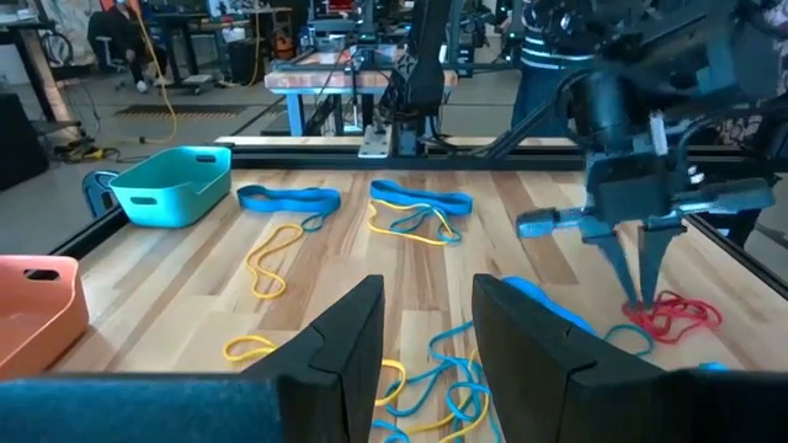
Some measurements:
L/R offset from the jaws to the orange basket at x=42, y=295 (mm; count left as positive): 325
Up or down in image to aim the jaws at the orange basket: down
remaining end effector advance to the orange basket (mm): 209
